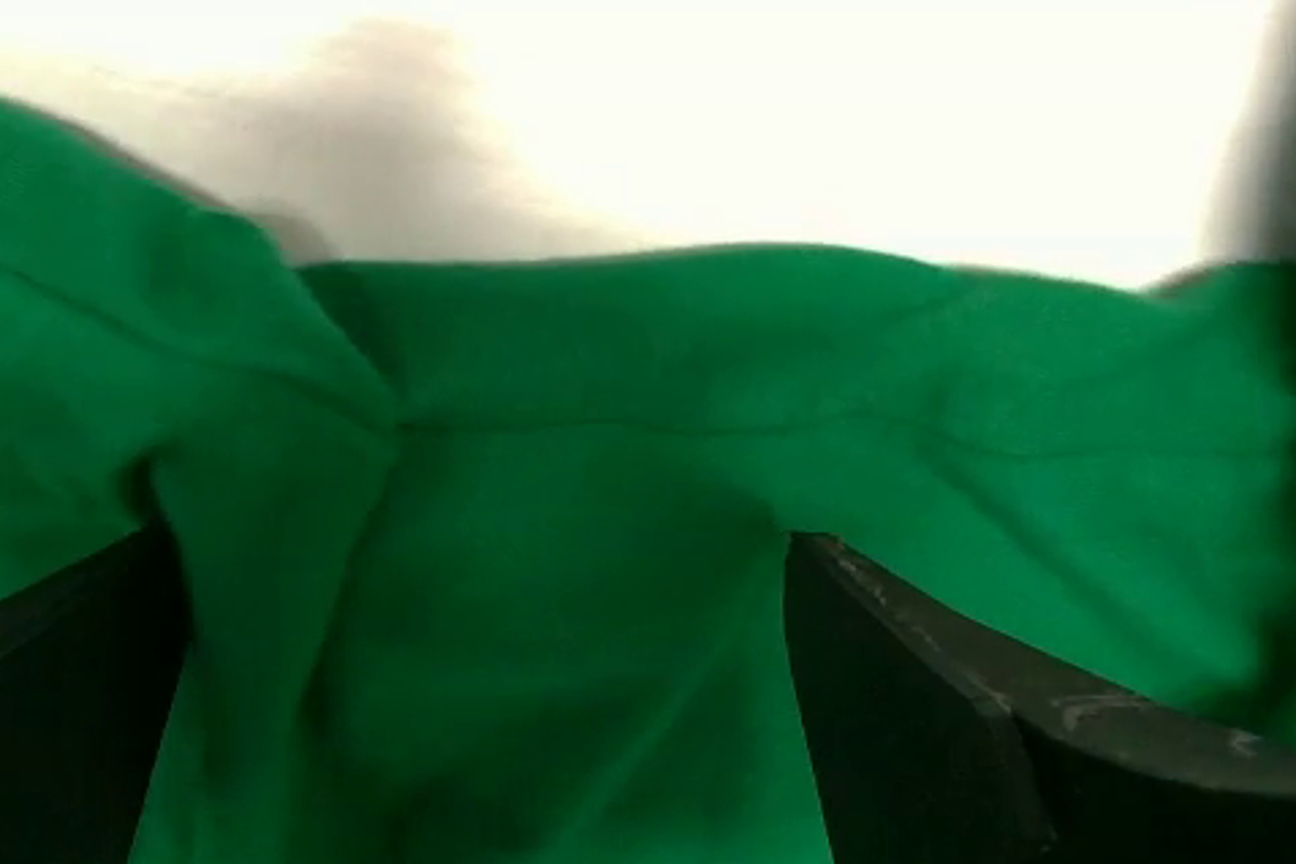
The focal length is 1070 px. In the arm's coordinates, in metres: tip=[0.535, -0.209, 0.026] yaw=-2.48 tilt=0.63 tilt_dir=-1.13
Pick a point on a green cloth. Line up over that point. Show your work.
Green cloth: pixel (482, 819)
Where the gripper would land: (479, 545)
Gap right in the picture ~ -0.001 m
Gap up in the picture ~ -0.045 m
Picture right, in the arm's axes = (cos(yaw), sin(yaw)) = (cos(-2.48), sin(-2.48)) = (-0.789, -0.614)
Picture up, in the arm's axes = (-sin(yaw), cos(yaw)) = (0.614, -0.789)
Move = gap right * picture right + gap up * picture up = -0.001 * (-0.789, -0.614) + (-0.045) * (0.614, -0.789) = (-0.027, 0.036) m
Target = tip + move = (0.535, -0.209) + (-0.027, 0.036) = (0.508, -0.173) m
Distance to move = sqrt((-0.027)**2 + 0.036**2) = 0.045 m
Lined up to begin with (within 0.02 m)? 0.045 >= 0.02, so no
